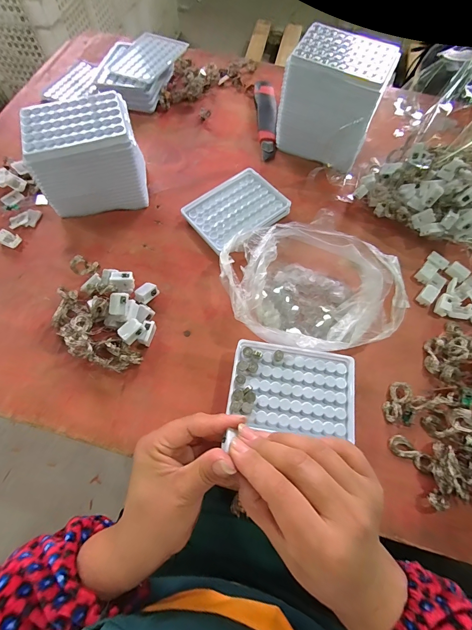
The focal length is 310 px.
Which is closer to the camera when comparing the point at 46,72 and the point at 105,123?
the point at 105,123

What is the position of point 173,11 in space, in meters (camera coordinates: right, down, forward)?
(-0.275, -1.327, 1.377)

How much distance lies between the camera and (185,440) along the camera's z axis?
25.0 centimetres

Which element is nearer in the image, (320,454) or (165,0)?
(320,454)

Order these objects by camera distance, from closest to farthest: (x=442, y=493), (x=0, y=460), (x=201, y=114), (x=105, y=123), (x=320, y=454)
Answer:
1. (x=320, y=454)
2. (x=442, y=493)
3. (x=105, y=123)
4. (x=201, y=114)
5. (x=0, y=460)

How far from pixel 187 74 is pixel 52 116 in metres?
0.299

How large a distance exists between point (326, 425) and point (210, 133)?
481 millimetres

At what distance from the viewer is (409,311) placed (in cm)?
41.6

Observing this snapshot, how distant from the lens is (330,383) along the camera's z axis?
33.9cm

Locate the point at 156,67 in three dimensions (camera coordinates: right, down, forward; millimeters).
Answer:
(-134, -418, 531)

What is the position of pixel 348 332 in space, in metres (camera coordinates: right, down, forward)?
(0.133, 0.020, 0.371)

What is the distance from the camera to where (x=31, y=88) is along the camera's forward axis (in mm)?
575

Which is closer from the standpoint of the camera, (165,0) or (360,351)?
(360,351)

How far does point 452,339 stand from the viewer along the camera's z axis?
0.389 metres

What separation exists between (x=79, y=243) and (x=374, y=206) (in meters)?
0.428

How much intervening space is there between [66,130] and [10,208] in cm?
14.4

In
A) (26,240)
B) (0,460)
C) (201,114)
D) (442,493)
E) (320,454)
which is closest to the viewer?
(320,454)

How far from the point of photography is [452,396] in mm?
364

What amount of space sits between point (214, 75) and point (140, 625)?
0.750m

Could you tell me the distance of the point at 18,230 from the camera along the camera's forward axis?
1.443ft

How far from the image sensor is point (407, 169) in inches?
16.71

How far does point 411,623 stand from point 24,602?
269 millimetres

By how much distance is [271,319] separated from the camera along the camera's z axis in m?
0.390
